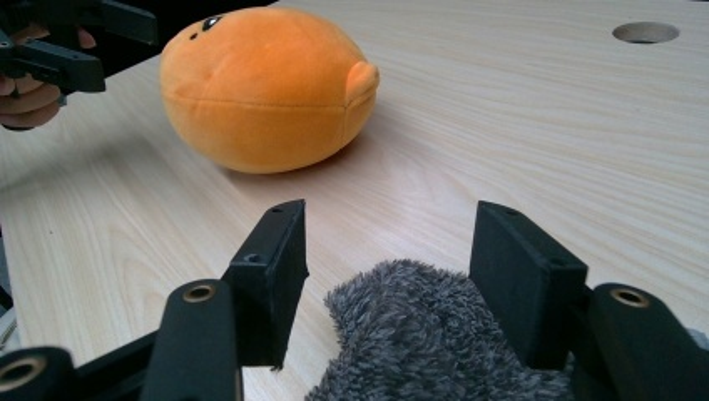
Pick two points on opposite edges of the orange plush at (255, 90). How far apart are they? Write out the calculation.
Real span ≈ 13.4 cm
Opposite edges: (161, 90), (375, 90)
Span in the image = 375 − 161 = 214 px
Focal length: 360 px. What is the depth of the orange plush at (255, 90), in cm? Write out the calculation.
Depth = focal length × real span / span in the image = 360 × 13.4 / 214 = 22.5 cm
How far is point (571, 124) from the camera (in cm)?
25.7
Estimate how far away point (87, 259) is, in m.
0.251
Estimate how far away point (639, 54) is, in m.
0.305
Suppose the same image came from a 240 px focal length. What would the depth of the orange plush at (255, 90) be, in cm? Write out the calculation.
Depth = focal length × real span / span in the image = 240 × 13.4 / 214 = 15.0 cm
